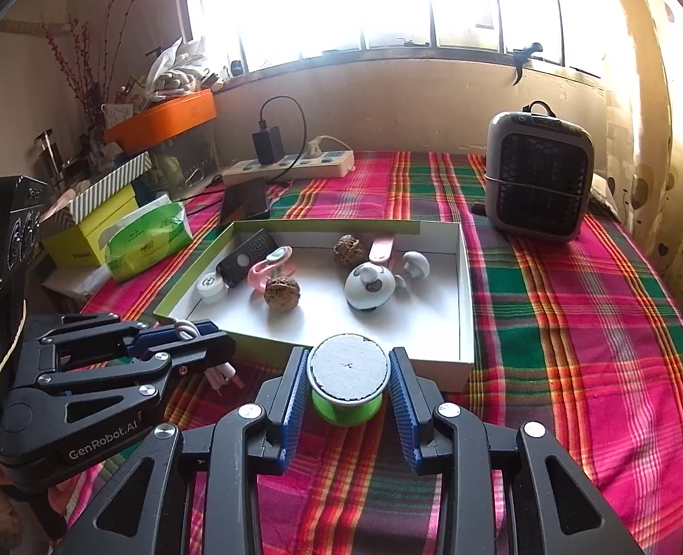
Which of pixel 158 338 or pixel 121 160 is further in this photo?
pixel 121 160

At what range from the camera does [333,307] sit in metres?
0.234

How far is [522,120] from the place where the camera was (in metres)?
0.203

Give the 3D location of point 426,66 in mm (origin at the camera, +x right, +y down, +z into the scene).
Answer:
(163, -408, 433)

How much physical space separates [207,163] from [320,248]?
0.499 m

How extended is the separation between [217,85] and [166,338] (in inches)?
25.68

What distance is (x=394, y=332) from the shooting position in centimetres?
20.7

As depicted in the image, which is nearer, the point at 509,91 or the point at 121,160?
the point at 509,91

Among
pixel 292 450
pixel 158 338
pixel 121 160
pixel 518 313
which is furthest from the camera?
pixel 121 160

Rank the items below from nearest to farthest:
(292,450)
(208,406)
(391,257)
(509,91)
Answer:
(292,450) → (208,406) → (391,257) → (509,91)

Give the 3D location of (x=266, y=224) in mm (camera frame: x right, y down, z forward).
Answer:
(-80, -57, 299)

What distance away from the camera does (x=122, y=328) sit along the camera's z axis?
13.0 cm

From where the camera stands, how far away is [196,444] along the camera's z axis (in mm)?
65

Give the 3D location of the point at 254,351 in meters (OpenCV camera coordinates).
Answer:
(-0.060, 0.050, 0.187)

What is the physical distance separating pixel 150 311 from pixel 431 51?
62.3 centimetres

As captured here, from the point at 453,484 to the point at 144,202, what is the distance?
71.8 centimetres

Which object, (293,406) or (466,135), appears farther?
(466,135)

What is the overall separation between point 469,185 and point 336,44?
16.00 inches

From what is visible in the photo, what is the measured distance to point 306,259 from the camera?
29.0 cm

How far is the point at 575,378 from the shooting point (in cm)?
14.6

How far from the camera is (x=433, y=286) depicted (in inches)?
9.29

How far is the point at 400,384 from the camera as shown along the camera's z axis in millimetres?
94

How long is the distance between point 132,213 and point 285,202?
0.224 metres
